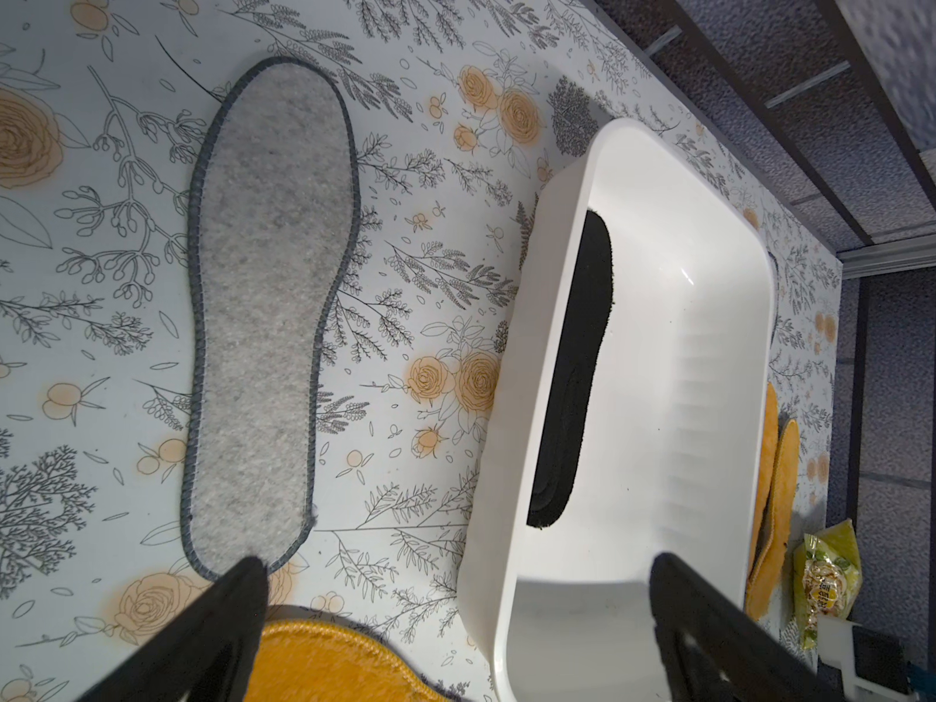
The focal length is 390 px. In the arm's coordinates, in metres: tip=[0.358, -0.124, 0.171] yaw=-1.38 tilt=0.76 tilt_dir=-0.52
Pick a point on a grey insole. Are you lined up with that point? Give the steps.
Grey insole: pixel (268, 292)
Where the gripper would land if lowered straight down: (314, 463)
Gap right in the image ≈ -0.027 m
Gap up in the image ≈ 0.088 m
Image right, in the arm's axes = (cos(yaw), sin(yaw)) = (cos(-1.38), sin(-1.38)) = (0.190, -0.982)
Image up, in the arm's axes = (-sin(yaw), cos(yaw)) = (0.982, 0.190)
Move = gap right * image right + gap up * image up = -0.027 * (0.190, -0.982) + 0.088 * (0.982, 0.190) = (0.081, 0.043) m
Goal = tip + move = (0.358, -0.124) + (0.081, 0.043) = (0.439, -0.081) m
Length of the move = sqrt(0.081^2 + 0.043^2) = 0.092 m
Lined up (within 0.02 m)? 0.092 >= 0.02, so no
